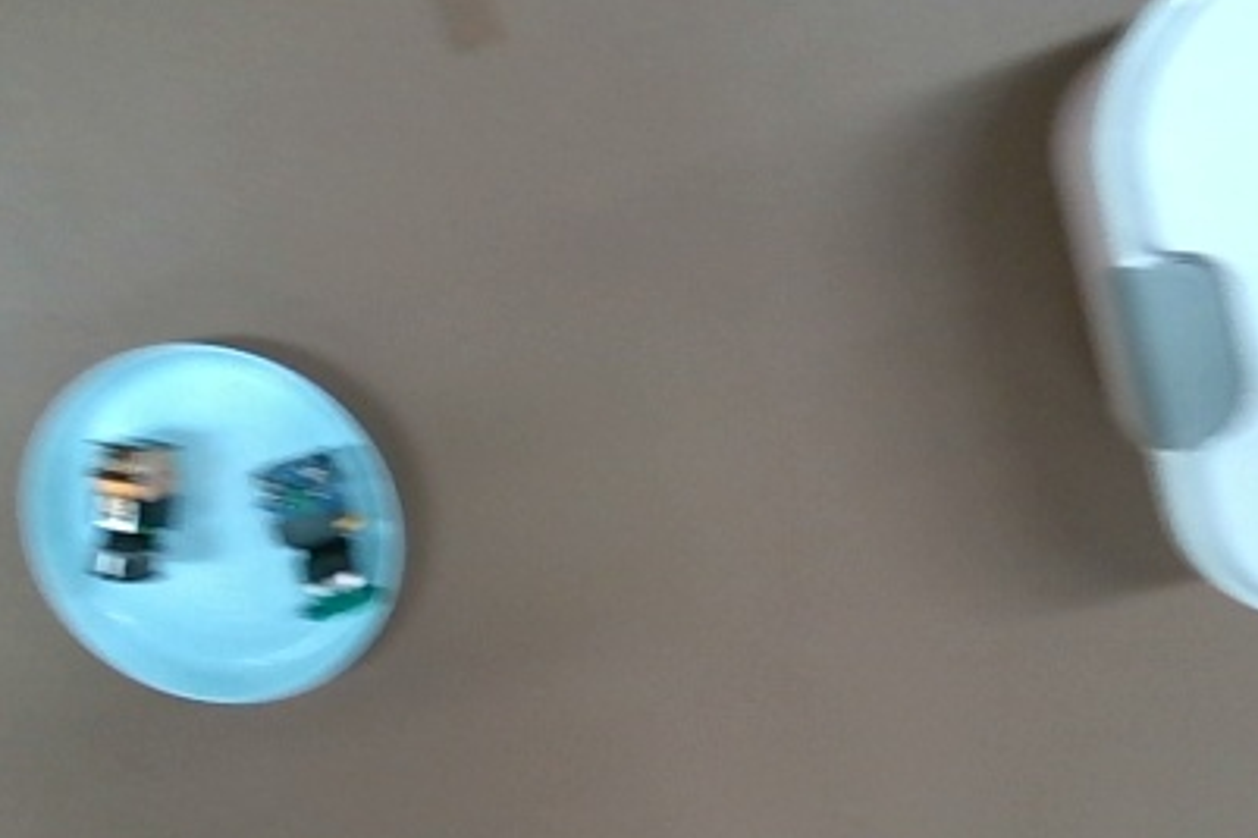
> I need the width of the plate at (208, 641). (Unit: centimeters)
Around 19.1 cm, I'd say.
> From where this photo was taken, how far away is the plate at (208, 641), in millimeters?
Roughly 624 mm.
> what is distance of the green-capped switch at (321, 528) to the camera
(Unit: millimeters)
It's 574 mm away.
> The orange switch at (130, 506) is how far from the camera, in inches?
Around 22.9 in.
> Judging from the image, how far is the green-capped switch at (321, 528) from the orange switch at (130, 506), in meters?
It comes to 0.094 m.
